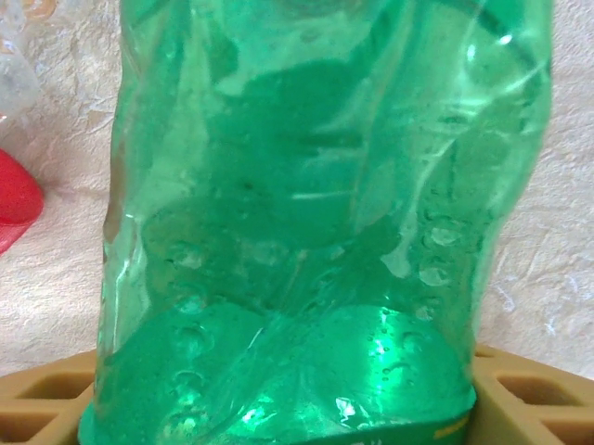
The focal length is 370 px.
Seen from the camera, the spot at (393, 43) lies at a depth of 6 centimetres.
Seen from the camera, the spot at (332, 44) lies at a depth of 6 centimetres.
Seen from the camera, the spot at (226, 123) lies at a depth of 6 centimetres.
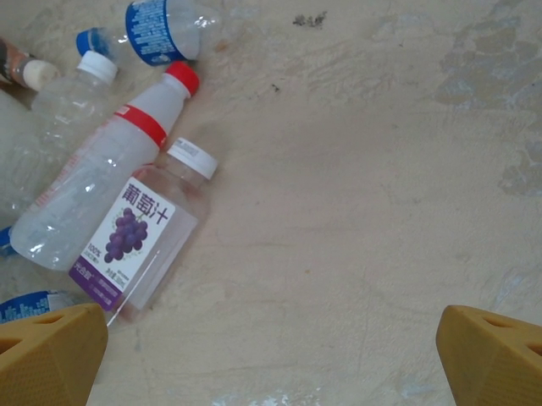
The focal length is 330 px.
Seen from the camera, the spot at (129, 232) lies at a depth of 26 centimetres.
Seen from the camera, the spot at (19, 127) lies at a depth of 33 centimetres.
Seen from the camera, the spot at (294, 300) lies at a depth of 25 centimetres.
